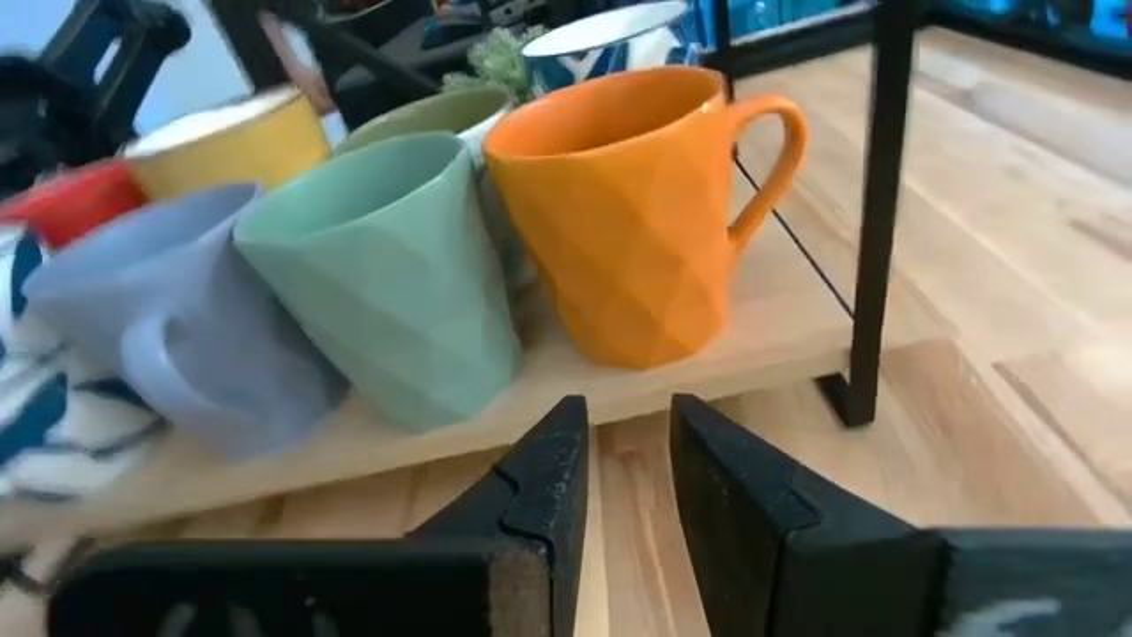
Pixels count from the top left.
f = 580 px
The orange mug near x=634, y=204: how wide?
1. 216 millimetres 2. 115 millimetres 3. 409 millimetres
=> 2. 115 millimetres
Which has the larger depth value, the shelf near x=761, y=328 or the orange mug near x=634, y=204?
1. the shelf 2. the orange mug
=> 1. the shelf
